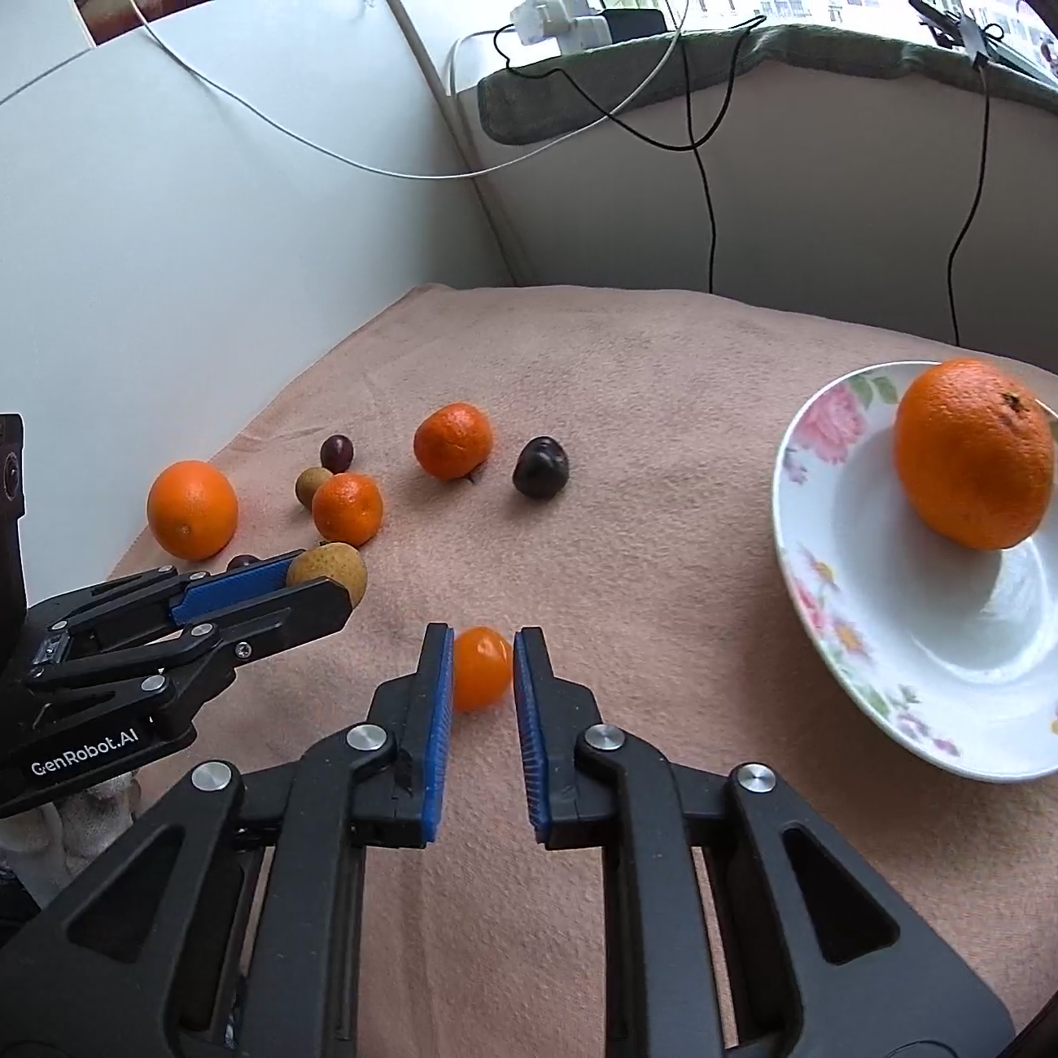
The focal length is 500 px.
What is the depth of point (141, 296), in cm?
28.5
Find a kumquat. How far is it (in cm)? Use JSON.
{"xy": [480, 666], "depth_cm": 16.0}
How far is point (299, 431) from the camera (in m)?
0.363
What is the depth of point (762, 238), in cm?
32.7
